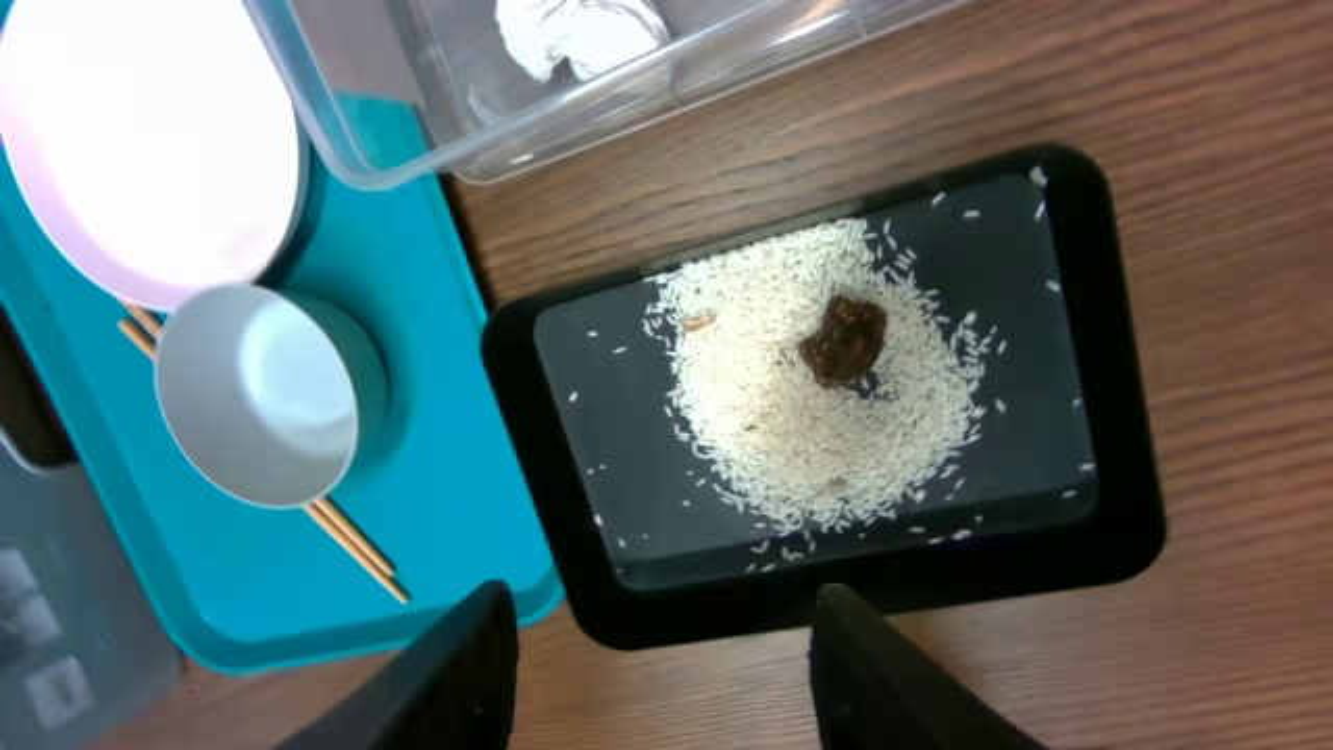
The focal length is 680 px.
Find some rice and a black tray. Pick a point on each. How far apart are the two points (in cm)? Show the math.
Rice: pixel (825, 455), depth ≈ 33.4 cm
Black tray: pixel (1063, 528), depth ≈ 31.8 cm
Difference across the image ≈ 11.4 cm
Depth difference = 33.4 − 31.8 = 1.6 cm
Straight-line distance = √(difference across the image² + depth difference²) = √(11.4² + 1.6²) = 11.5 cm
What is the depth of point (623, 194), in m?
0.328
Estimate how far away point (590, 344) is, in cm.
34.7
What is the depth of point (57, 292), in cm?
41.3
